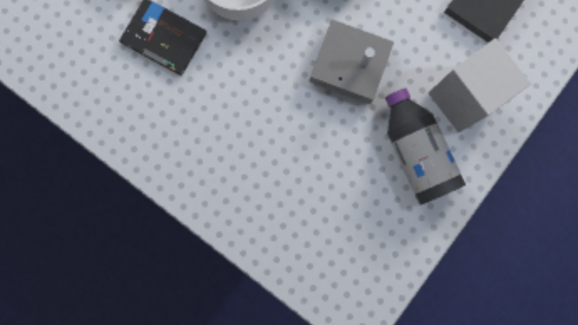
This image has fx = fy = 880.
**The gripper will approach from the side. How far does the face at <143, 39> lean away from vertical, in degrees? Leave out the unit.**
89

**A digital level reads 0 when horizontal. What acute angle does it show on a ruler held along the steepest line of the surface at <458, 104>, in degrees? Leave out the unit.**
90

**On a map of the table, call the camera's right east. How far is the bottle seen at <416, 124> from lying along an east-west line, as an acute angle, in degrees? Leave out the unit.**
66

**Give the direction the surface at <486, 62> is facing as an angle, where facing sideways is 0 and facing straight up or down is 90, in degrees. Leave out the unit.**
90

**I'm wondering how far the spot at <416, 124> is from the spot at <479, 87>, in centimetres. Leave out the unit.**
11.3

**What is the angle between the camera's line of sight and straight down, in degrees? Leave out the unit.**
5

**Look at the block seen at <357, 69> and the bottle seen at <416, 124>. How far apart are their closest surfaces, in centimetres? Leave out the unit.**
1.2

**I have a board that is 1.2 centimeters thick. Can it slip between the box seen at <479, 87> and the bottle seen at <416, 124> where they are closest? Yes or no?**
yes

